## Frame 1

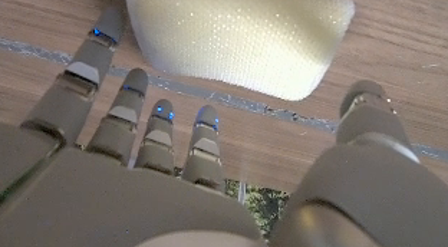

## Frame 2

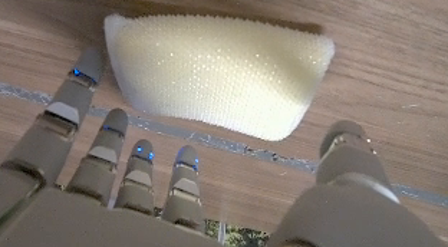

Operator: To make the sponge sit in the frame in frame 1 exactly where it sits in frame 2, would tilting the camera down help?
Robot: no
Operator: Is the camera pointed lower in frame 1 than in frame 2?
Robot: yes
